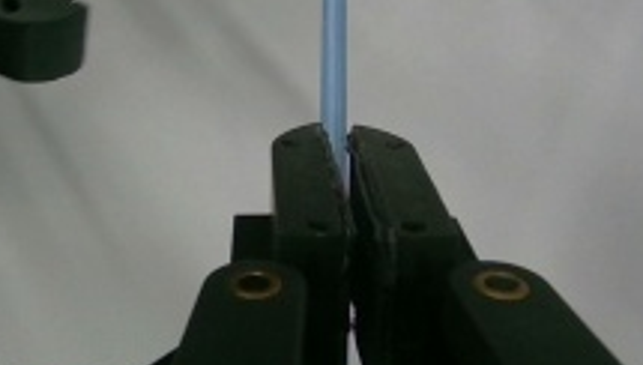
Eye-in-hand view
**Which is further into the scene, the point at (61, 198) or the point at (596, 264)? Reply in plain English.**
The point at (61, 198), by depth.

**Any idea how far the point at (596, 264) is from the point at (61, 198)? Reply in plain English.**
Roughly 158 mm.

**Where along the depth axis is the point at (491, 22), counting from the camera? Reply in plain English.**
Looks like 195 mm.

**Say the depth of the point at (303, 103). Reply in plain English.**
199 mm or so.

